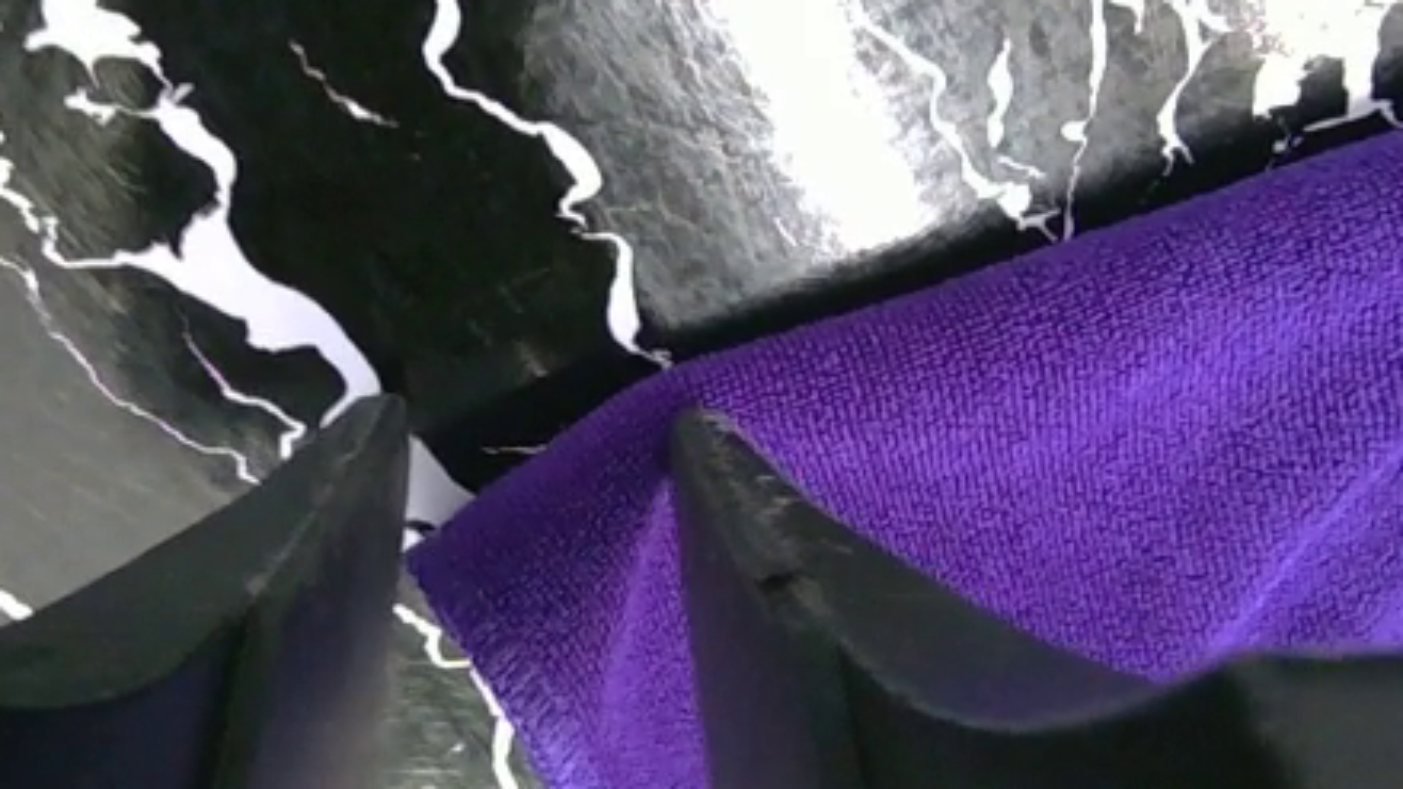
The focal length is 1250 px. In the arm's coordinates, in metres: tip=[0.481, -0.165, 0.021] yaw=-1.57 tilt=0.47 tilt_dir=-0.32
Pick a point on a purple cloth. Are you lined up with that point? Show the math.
Purple cloth: pixel (1263, 413)
Where the gripper would land: (531, 408)
Error right in the image ≈ 0.092 m
Error up in the image ≈ -0.001 m
Image right, in the arm's axes = (cos(yaw), sin(yaw)) = (cos(-1.57), sin(-1.57)) = (0.001, -1.000)
Image up, in the arm's axes = (-sin(yaw), cos(yaw)) = (1.000, 0.001)
Move = error right × image right + error up × image up = 0.092 × (0.001, -1.000) + (-0.001) × (1.000, 0.001) = (-0.001, -0.092) m
New position = tip + move = (0.481, -0.165) + (-0.001, -0.092) = (0.480, -0.257) m
Distance to move = √((-0.001)² + (-0.092)²) = 0.092 m
Lined up (within 0.02 m)? 0.092 ≥ 0.02, so no
